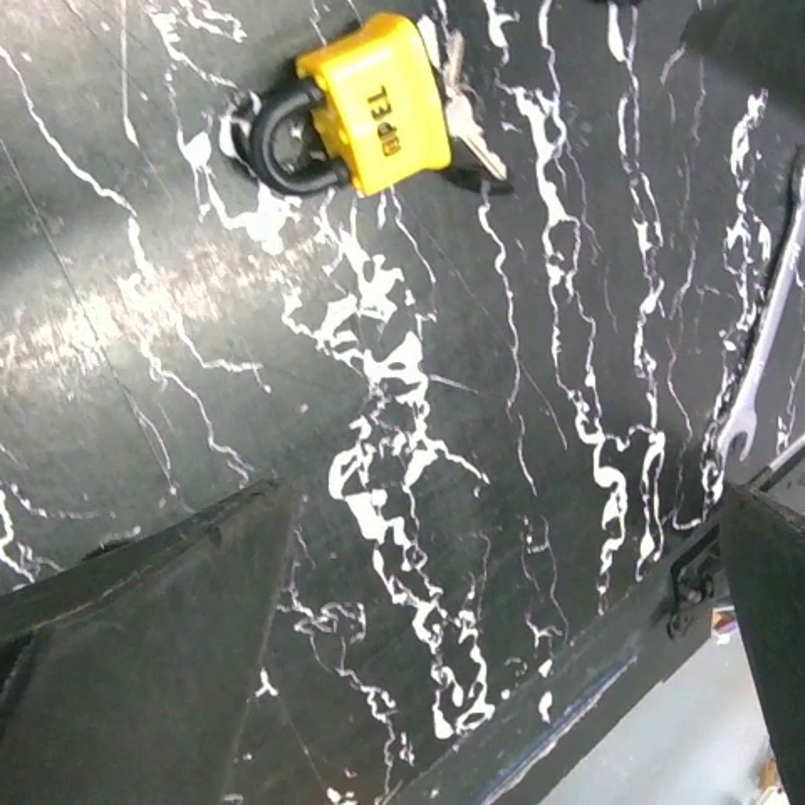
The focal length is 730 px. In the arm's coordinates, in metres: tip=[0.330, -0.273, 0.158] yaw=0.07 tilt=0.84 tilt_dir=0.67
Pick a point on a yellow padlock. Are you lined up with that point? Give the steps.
Yellow padlock: at (366, 88)
Where the gripper would land if lowered straight down: (216, 327)
Error right in the picture ≈ 0.047 m
Error up in the picture ≈ 0.074 m
Picture right, in the arm's axes = (cos(yaw), sin(yaw)) = (cos(0.07), sin(0.07)) = (0.998, 0.070)
Picture up, in the arm's axes = (-sin(yaw), cos(yaw)) = (-0.070, 0.998)
Move = error right × picture right + error up × picture up = 0.047 × (0.998, 0.070) + 0.074 × (-0.070, 0.998) = (0.042, 0.077) m
Target = tip + move = (0.330, -0.273) + (0.042, 0.077) = (0.372, -0.196) m
Distance to move = √(0.042² + 0.077²) = 0.088 m
Lined up (within 0.02 m)? 0.088 ≥ 0.02, so no
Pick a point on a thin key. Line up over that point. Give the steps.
Thin key: at (465, 129)
Where the gripper would land if lowered straight down: (216, 327)
Error right in the picture ≈ 0.096 m
Error up in the picture ≈ 0.058 m
Picture right, in the arm's axes = (cos(yaw), sin(yaw)) = (cos(0.07), sin(0.07)) = (0.998, 0.070)
Picture up, in the arm's axes = (-sin(yaw), cos(yaw)) = (-0.070, 0.998)
Move = error right × picture right + error up × picture up = 0.096 × (0.998, 0.070) + 0.058 × (-0.070, 0.998) = (0.092, 0.065) m
Target = tip + move = (0.330, -0.273) + (0.092, 0.065) = (0.422, -0.208) m
Distance to move = √(0.092² + 0.065²) = 0.113 m
Lined up before the move (within 0.02 m)? 0.113 ≥ 0.02, so no
